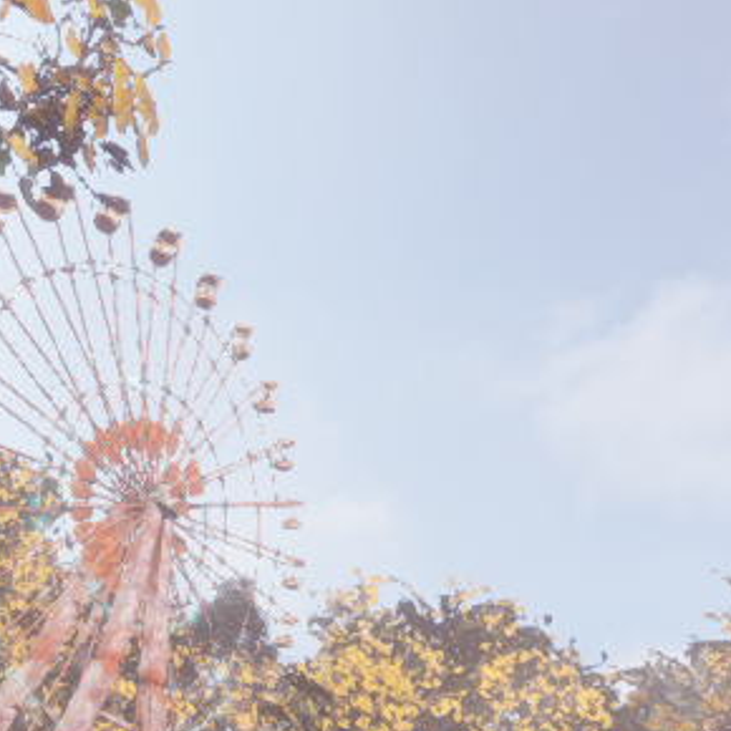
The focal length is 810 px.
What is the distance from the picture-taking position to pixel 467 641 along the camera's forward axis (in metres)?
62.7

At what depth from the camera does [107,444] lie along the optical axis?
51230 millimetres

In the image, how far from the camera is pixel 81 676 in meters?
46.9

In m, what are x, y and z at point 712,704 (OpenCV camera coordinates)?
(32.22, 32.26, 75.28)

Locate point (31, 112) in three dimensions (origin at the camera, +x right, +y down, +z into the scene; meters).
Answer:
(-8.66, -6.21, 21.56)

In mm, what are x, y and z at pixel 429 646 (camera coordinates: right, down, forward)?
(5155, 23005, 63133)

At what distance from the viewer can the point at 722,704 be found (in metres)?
75.7

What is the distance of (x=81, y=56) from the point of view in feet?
67.9

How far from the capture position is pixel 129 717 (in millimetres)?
66303

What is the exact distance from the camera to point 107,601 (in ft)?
170

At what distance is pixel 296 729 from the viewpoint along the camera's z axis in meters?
46.3

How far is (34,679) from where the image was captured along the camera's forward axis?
43.5m
